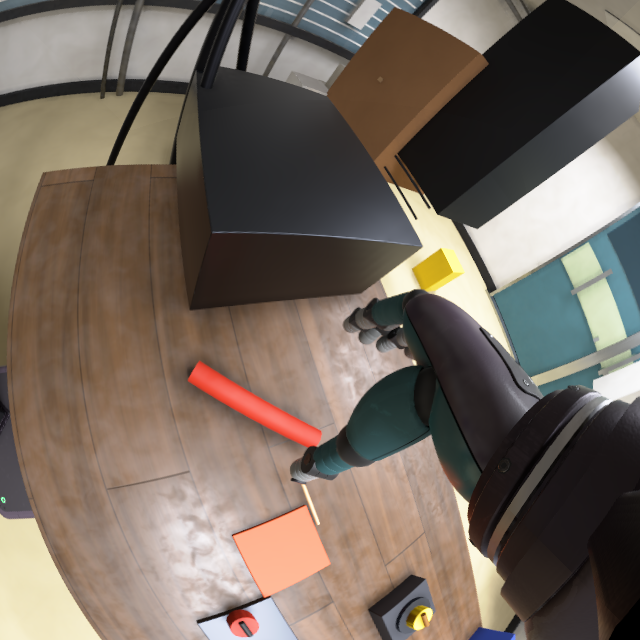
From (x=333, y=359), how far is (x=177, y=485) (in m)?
0.353

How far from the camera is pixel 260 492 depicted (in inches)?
14.38

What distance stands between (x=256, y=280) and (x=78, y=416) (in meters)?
0.338

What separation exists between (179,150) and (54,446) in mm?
604

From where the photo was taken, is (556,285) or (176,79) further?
(556,285)

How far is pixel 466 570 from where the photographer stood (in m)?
0.472

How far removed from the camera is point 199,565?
0.267 metres

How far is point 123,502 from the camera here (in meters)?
0.258

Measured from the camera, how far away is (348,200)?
16.48 inches

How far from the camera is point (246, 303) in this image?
477mm

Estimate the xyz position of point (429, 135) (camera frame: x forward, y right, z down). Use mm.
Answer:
(1185, 581, -978)

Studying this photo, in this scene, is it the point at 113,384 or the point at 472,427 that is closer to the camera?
the point at 472,427

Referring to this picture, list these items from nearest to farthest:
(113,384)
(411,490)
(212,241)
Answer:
(212,241), (113,384), (411,490)

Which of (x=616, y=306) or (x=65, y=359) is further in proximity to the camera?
(x=616, y=306)

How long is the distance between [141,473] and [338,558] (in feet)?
1.167

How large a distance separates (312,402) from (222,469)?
19.2 cm

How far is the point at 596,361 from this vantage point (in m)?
1.934

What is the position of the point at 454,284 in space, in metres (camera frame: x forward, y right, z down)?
(2.606, 1.363, -0.360)

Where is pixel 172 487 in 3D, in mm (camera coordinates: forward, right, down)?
(305, -206, 234)

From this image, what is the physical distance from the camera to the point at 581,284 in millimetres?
2044

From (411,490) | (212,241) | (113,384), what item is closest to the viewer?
(212,241)

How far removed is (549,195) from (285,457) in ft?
11.979

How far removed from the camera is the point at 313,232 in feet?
1.132
